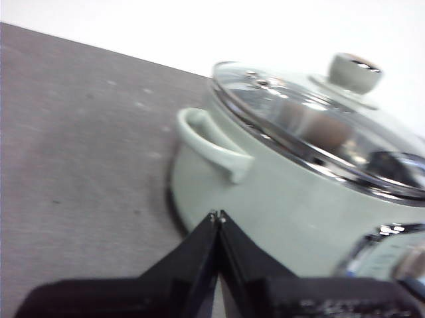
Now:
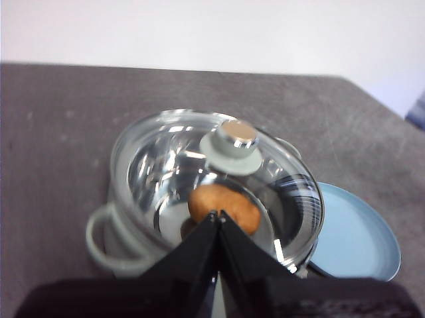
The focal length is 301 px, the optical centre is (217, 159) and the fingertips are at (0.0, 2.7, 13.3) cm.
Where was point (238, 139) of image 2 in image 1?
[363, 62]
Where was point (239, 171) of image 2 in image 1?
[356, 99]
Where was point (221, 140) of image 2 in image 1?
[341, 63]
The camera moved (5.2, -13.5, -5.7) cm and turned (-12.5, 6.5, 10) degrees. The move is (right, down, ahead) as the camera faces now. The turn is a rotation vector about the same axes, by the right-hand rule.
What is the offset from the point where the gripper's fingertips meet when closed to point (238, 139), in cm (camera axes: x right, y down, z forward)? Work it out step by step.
In image 1: (363, 62)
Lens distortion: small
With the camera's turn undone = (363, 62) rotated by (12.5, -6.5, -10) degrees = (310, -34)
Disparity in y = -34 − 139 = -173 px
Pixels from centre = -34 − 159 = -193 px
Depth = (focal length × move down − pixels from centre × move ahead) / disparity = (301 × (-13.5) − (-193) × (-5.7)) / (-173) = (-4063.5 − 1100.1) / (-173) = -5163.6 / (-173) = 29.8 cm
Right of the camera = (x − centre x) × depth / focal length = (238 − 217) × 29.8 / 301 = 2.1 cm
Down from the camera = (y − centre y) × depth / focal length = (139 − 159) × 29.8 / 301 = -2.0 cm
From the fingertips = (right, down, depth) − fingertips = (2.1, -2.0, 29.8) − (0.0, 2.7, 13.3) = (2.1, -4.7, 16.5) cm
If I closed now, would that point be between the fingertips? no
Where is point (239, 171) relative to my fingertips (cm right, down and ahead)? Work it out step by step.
In image 1: (356, 99)
Lens distortion: small
With the camera's turn undone = (356, 99) rotated by (12.5, -6.5, -10) degrees = (307, 9)
Disparity in y = 9 − 171 = -162 px
Pixels from centre = 9 − 159 = -150 px
Depth = (focal length × move down − pixels from centre × move ahead) / disparity = (301 × (-13.5) − (-150) × (-5.7)) / (-162) = (-4063.5 − 855) / (-162) = -4918.5 / (-162) = 30.4 cm
Right of the camera = (x − centre x) × depth / focal length = (239 − 217) × 30.4 / 301 = 2.2 cm
Down from the camera = (y − centre y) × depth / focal length = (171 − 159) × 30.4 / 301 = 1.2 cm
From the fingertips = (right, down, depth) − fingertips = (2.2, 1.2, 30.4) − (0.0, 2.7, 13.3) = (2.2, -1.5, 17.1) cm
If I closed now, would that point be between the fingertips? no
